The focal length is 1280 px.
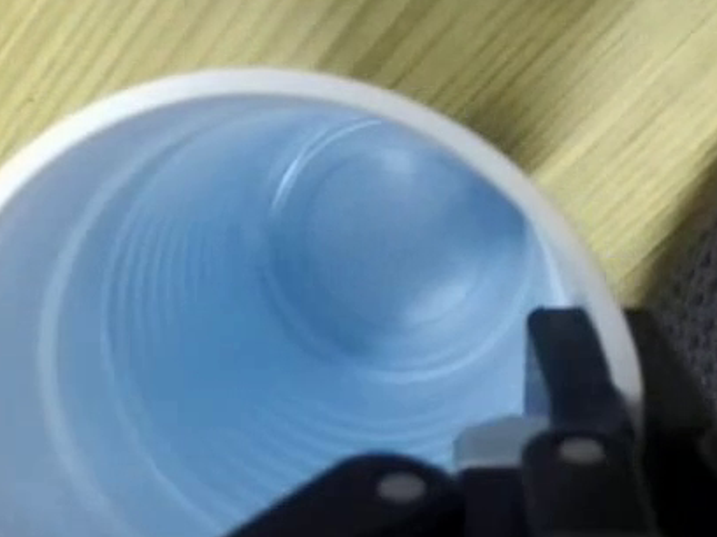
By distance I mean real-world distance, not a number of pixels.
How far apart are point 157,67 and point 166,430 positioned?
0.113 metres

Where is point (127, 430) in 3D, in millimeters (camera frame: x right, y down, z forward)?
(-38, 26, 209)

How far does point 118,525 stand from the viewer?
199 millimetres

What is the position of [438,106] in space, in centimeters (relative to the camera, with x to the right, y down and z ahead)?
(1.8, -3.7, 29.2)

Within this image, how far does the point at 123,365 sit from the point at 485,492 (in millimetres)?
101

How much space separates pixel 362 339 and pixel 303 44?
0.070 metres

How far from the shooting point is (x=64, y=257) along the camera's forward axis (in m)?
0.189

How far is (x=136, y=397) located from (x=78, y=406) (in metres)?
0.015

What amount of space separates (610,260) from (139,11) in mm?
124

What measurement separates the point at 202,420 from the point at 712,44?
137 millimetres

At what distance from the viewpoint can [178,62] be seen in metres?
0.299

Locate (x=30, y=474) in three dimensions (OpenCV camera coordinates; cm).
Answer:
(-4.8, 3.0, 18.7)

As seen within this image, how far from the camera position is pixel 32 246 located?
0.585 ft

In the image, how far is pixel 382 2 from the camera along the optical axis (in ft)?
0.931

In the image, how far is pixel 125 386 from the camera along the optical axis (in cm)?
21.1

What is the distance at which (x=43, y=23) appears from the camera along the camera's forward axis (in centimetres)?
30.0

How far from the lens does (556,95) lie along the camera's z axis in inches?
11.30

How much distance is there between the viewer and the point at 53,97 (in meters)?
0.309
